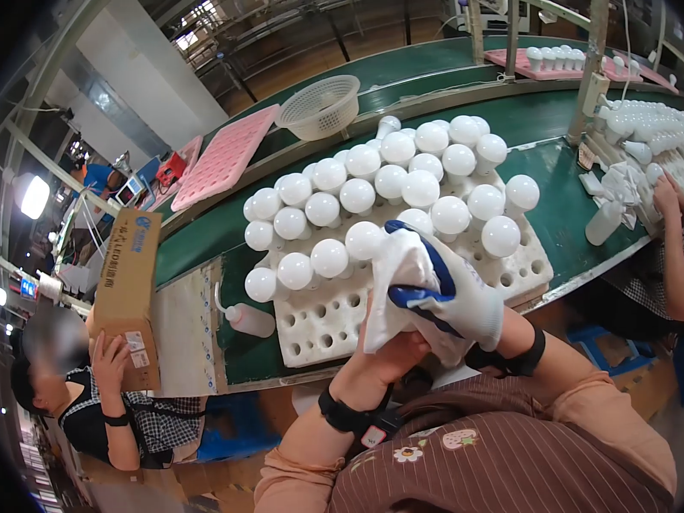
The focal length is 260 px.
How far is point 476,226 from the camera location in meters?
0.46

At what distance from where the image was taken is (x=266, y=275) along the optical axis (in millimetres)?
480

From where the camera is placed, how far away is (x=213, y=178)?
2.551 ft

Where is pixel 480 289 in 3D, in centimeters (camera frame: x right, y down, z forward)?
(13.6, 3.2, 23.2)

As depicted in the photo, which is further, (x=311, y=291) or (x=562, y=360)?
(x=311, y=291)

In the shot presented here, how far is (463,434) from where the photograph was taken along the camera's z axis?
220 mm

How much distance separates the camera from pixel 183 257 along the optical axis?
92.2 cm

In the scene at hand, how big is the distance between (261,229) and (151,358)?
434 mm

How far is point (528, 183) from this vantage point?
37.0 centimetres

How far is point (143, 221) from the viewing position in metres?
0.58

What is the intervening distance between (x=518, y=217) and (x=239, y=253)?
716mm

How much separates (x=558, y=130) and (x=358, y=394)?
0.92 m

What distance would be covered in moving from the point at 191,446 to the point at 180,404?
18.4 cm

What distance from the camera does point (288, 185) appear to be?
49.0cm

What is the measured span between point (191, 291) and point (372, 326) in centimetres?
73.0

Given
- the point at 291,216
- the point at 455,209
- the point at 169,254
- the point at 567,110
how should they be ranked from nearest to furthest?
the point at 455,209
the point at 291,216
the point at 567,110
the point at 169,254

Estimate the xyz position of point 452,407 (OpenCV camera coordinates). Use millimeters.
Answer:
(171, 239, 339)

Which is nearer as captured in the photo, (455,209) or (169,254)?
(455,209)

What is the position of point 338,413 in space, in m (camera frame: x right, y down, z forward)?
(-0.007, 0.193, 0.285)

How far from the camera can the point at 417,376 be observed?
0.83 m

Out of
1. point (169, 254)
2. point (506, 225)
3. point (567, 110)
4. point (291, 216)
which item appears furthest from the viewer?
point (169, 254)

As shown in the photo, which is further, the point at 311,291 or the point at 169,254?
the point at 169,254

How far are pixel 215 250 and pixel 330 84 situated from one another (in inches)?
27.99
